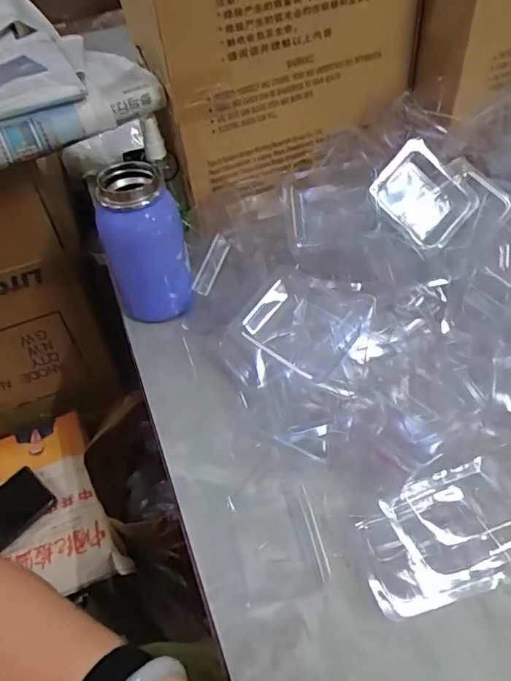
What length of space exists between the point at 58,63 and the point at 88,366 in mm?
407

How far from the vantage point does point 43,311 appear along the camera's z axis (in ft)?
2.253

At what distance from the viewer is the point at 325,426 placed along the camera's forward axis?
0.422 meters

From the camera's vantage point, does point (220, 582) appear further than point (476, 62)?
No

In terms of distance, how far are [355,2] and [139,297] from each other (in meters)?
0.369

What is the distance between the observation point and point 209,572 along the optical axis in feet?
1.162

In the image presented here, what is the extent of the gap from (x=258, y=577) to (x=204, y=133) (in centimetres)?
42.9

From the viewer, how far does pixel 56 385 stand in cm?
78.6

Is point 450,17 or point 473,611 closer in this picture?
point 473,611

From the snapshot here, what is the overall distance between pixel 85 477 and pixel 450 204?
57.8 centimetres

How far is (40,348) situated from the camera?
0.732 meters

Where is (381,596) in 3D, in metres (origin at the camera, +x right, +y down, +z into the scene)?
(0.081, 0.164, 0.329)

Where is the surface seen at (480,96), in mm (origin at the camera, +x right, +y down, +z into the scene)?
(252, -273, 575)

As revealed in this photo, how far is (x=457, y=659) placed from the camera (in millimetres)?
303

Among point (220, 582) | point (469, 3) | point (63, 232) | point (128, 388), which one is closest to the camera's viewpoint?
point (220, 582)

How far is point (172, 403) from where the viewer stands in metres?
0.455

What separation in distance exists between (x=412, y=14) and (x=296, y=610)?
58.2 cm

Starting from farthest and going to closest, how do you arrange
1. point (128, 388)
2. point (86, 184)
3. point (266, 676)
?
1. point (128, 388)
2. point (86, 184)
3. point (266, 676)

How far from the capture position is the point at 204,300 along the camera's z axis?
0.517 metres

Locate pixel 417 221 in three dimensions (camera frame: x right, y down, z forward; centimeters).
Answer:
(15.6, -11.5, 49.7)

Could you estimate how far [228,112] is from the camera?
1.749 ft

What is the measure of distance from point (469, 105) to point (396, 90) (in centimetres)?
8.4

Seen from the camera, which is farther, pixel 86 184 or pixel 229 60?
pixel 86 184
